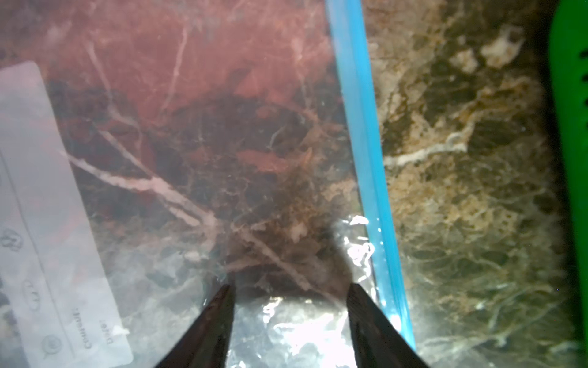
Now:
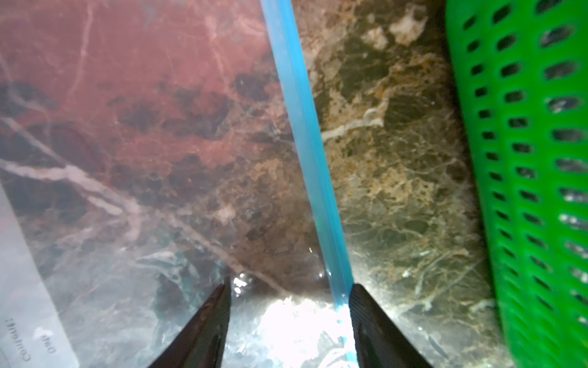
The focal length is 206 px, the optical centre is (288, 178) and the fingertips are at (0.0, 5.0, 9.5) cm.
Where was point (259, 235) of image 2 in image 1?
[329, 255]
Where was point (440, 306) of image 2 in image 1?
[515, 343]
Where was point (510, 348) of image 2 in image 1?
out of view
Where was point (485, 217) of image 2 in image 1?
[579, 251]
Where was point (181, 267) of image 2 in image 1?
[252, 280]
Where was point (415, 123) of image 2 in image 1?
[502, 149]
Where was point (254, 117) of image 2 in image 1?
[332, 138]
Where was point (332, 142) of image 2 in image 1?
[411, 166]
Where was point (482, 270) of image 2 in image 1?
[567, 309]
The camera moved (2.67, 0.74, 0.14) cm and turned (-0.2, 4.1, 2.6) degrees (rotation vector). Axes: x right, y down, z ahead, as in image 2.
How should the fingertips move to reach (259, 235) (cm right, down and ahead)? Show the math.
Match in image 1: (329, 255)
Lens distortion: small
With the camera's turn undone = (329, 255) rotated by (0.2, -4.1, -2.6) degrees = (317, 252)
Disparity in x = 317 - 259 = 58 px
Pixels from centre = 317 - 288 = 29 px
Depth = (focal length × move right - pixels from centre × move ahead) / disparity = (206 × 2.67 - 29 × 0.14) / 58 = (550.02 - 4.06) / 58 = 545.96 / 58 = 9.4 cm
Right of the camera ≈ -1.3 cm
Down from the camera ≈ 2.4 cm
Offset = (right, down, depth) - fingertips = (-1.3, 2.4, 9.4) - (0.0, 5.0, 9.5) = (-1.3, -2.6, -0.1) cm
Between the fingers? no
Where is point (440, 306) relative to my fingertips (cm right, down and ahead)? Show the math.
Match in image 1: (515, 343)
Lens distortion: small
With the camera's turn undone = (515, 343) rotated by (0.2, -4.1, -2.6) degrees = (491, 321)
Disparity in x = 491 - 440 = 51 px
Pixels from centre = 491 - 288 = 203 px
Depth = (focal length × move right - pixels from centre × move ahead) / disparity = (206 × 2.67 - 203 × 0.14) / 51 = (550.02 - 28.42) / 51 = 521.6 / 51 = 10.2 cm
Right of the camera ≈ 7.5 cm
Down from the camera ≈ 6.0 cm
Offset = (right, down, depth) - fingertips = (7.5, 6.0, 10.2) - (0.0, 5.0, 9.5) = (7.5, 1.0, 0.7) cm
Between the fingers? no
